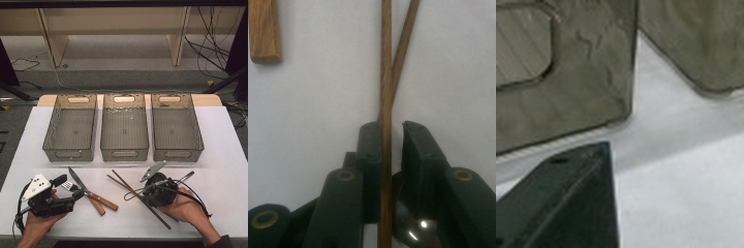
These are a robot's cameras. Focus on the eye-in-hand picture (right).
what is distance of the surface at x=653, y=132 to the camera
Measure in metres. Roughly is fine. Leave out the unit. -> 0.23
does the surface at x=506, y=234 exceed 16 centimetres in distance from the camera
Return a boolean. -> false
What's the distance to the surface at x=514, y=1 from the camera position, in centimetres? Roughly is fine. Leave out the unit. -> 18
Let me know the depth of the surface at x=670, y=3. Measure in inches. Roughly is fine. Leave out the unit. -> 10
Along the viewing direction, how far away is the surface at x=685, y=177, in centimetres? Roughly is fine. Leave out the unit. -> 21
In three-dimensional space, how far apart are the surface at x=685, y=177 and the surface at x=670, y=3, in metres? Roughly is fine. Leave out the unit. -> 0.09
